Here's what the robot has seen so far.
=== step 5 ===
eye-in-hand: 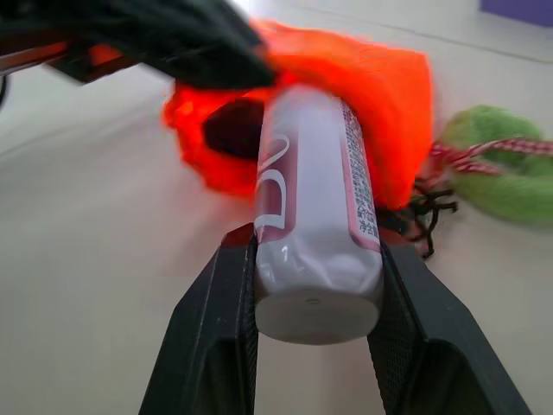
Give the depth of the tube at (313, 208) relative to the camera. 7.6cm.
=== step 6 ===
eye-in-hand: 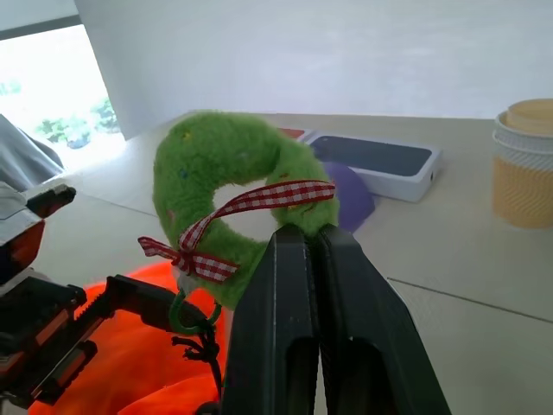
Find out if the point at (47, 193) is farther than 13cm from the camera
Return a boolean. True
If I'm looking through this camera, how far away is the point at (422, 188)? 37.9cm.
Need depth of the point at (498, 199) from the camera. 32.9cm.
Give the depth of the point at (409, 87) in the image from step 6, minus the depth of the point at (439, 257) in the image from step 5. 49.0cm.
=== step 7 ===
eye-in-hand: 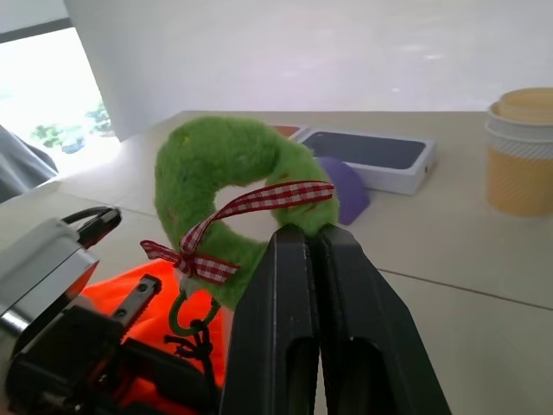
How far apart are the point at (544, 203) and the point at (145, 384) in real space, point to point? 36.6cm.
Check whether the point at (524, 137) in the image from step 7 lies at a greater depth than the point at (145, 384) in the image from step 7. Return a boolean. True
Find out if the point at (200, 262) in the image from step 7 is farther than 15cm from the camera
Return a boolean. False
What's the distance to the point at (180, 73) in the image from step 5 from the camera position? 11.1cm.
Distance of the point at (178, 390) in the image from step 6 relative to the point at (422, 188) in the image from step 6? 31.3cm.
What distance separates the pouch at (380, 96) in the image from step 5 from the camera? 10.4cm.
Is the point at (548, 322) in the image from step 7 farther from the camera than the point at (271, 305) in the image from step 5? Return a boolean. True
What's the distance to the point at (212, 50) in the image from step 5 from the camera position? 10.5cm.
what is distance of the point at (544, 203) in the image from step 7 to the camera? 31.6cm.
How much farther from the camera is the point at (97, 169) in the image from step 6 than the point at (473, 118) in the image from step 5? 50.1cm.
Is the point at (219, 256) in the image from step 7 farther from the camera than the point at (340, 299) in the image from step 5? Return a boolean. True
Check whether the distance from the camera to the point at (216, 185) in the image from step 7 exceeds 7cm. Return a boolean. True
